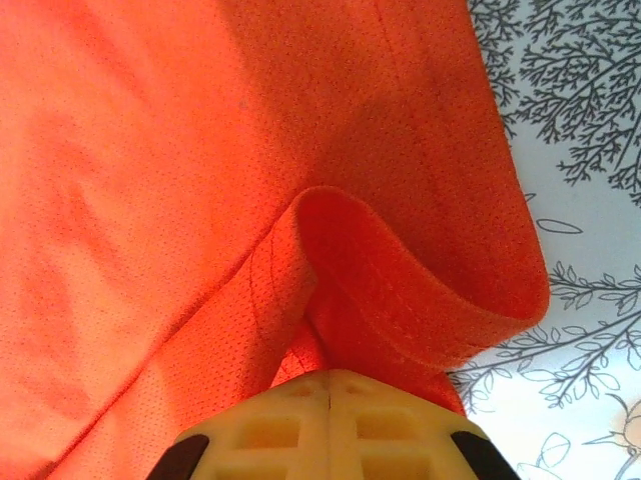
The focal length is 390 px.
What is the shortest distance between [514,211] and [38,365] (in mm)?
147

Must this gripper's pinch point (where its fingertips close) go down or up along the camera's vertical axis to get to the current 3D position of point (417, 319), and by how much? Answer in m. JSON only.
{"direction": "up", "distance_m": 0.018}

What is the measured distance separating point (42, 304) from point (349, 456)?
11.2 cm

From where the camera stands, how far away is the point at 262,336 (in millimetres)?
90

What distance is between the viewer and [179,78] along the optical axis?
0.097 metres

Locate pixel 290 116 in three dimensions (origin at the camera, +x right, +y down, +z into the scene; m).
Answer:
(-0.008, -0.029, 0.091)

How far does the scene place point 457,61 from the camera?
0.081 metres

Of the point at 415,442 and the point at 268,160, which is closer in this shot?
the point at 415,442

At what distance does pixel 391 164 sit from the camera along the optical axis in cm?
8.9

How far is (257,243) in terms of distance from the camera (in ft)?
0.324

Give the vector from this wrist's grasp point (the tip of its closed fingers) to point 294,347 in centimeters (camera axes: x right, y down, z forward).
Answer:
(-0.8, -0.8, 0.7)

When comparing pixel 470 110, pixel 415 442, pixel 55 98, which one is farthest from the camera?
pixel 55 98

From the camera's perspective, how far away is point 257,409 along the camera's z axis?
2.84 inches

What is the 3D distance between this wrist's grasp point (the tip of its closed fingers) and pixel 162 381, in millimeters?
46

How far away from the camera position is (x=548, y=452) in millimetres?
96

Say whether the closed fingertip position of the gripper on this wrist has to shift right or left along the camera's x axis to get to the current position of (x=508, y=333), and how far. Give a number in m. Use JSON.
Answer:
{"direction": "right", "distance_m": 0.039}

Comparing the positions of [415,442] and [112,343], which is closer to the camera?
[415,442]

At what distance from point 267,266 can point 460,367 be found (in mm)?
54

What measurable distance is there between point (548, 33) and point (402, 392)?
77mm

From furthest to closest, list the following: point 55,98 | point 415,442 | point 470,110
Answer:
point 55,98 → point 470,110 → point 415,442

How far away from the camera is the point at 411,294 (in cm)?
8.6

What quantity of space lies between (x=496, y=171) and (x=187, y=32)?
79 millimetres

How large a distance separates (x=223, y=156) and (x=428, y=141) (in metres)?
0.050

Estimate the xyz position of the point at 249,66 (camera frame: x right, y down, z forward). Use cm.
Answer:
(-1.7, -4.1, 9.1)

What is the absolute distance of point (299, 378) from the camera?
0.278 ft

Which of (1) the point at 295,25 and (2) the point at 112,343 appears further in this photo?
(2) the point at 112,343

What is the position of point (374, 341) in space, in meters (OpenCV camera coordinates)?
(0.012, 0.024, 0.092)
